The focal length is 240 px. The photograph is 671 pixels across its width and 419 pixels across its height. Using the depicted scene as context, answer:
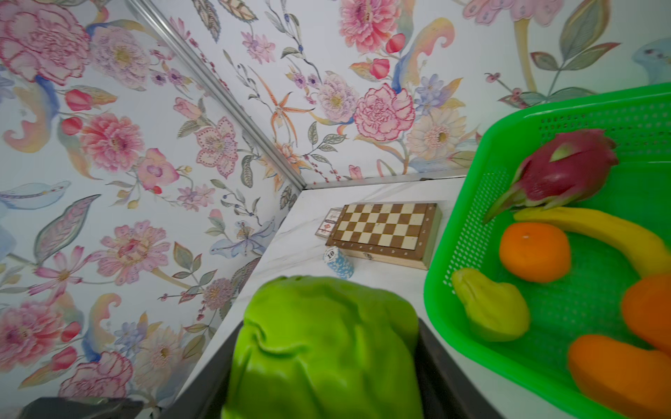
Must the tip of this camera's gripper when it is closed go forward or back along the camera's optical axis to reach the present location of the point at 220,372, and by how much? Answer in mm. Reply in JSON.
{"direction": "back", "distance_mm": 25}

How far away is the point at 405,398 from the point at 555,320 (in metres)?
0.347

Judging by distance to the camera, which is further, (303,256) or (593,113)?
(303,256)

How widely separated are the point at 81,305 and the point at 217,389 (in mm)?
723

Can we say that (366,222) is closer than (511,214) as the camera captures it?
No

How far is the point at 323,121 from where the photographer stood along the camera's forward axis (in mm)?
653

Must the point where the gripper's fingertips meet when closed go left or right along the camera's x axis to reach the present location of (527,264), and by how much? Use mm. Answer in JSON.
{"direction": "right", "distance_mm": 253}

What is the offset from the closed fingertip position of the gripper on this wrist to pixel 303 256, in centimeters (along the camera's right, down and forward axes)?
(-6.2, 9.8, 54.7)

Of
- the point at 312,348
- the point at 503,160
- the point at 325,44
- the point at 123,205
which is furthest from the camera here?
the point at 123,205

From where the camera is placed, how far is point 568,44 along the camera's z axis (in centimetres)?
32.7

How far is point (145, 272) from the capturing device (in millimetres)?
612

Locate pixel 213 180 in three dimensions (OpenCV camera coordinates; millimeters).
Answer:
(-354, -51, 732)

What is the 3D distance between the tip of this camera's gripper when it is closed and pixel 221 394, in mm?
39

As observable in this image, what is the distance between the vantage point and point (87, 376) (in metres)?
0.535

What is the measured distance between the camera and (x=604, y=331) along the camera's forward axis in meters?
0.256

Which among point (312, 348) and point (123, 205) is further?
point (123, 205)

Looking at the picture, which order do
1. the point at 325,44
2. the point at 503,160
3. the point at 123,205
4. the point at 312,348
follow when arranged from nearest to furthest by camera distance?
the point at 312,348
the point at 503,160
the point at 325,44
the point at 123,205

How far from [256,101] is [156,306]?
60.3cm

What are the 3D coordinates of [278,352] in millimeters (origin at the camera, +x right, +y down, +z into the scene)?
(-14, 42, 67)

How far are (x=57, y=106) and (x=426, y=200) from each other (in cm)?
82.9

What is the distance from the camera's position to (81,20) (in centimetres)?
53.8

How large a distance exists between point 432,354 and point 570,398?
0.724 ft

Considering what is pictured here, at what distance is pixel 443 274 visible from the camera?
0.311 m

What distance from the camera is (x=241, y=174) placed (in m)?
0.793

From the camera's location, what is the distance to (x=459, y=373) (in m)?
0.065

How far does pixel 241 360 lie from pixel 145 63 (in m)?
0.805

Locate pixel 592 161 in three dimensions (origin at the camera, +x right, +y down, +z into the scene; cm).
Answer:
(34.2, -4.3, 30.1)
